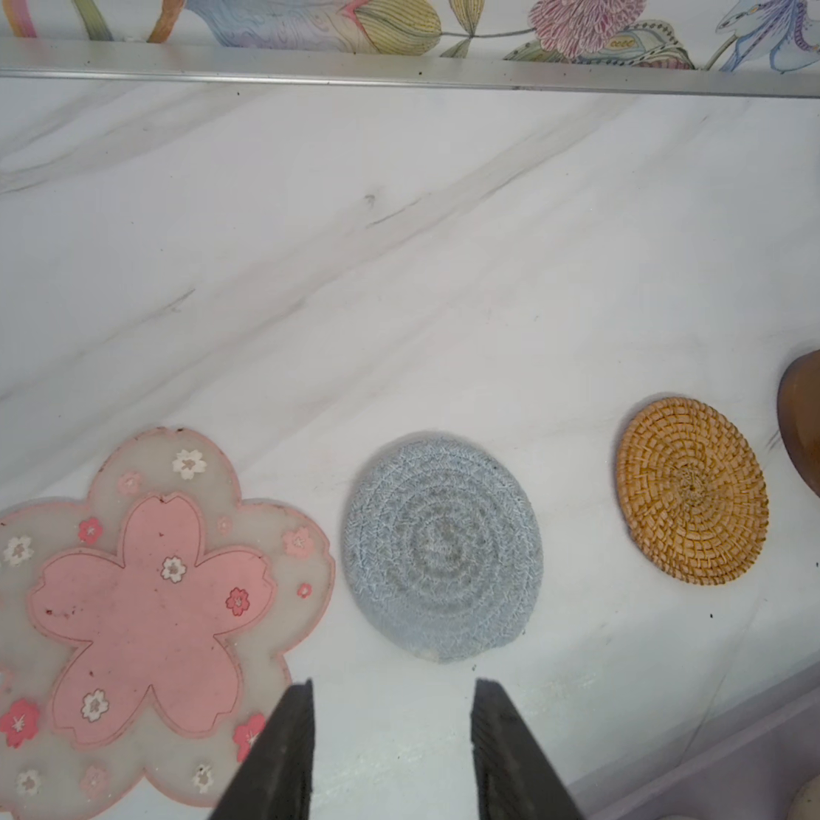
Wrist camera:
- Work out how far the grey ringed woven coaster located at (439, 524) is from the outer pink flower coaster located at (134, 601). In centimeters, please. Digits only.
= 14.4
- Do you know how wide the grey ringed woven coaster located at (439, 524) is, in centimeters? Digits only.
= 10.5
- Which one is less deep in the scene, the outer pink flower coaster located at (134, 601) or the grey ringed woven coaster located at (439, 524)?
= outer pink flower coaster
